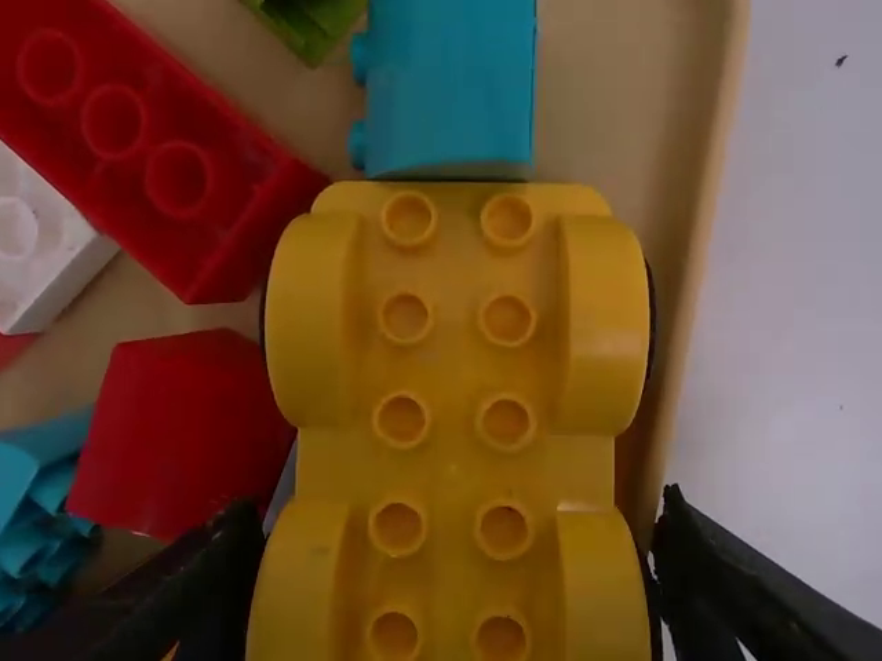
### Is the separation between the light-blue block at pixel [445, 68] and the tool tip below 14 centimetres?
A) Yes
B) No
A

### If you want to line up with the wooden tray at pixel [638, 75], is it a left or a right move?
A) left
B) right
B

### From the jaws, how far left or right is the red block at pixel [139, 143]?
A) right by 5.4 centimetres
B) left by 5.4 centimetres
B

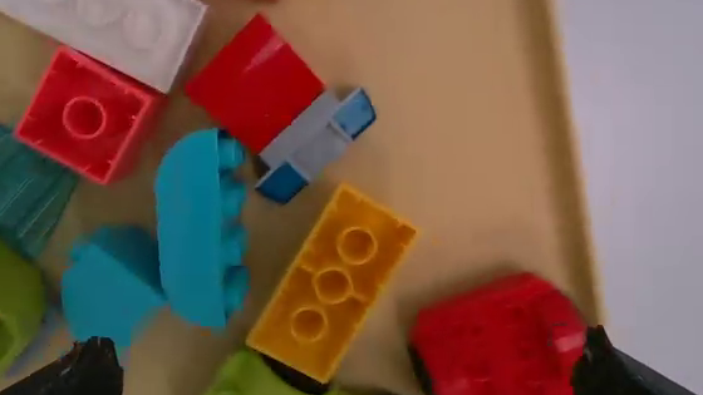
### Is the separation between the orange-yellow block at pixel [352, 251] and the tool tip below 14 centimetres?
A) Yes
B) No
A

### If you want to line up with the red block at pixel [89, 117], is it a left or a right move?
A) right
B) left
B

### From the jaws, how far left or right is the teal block at pixel [198, 191]?
A) left by 4.4 centimetres
B) right by 4.4 centimetres
A

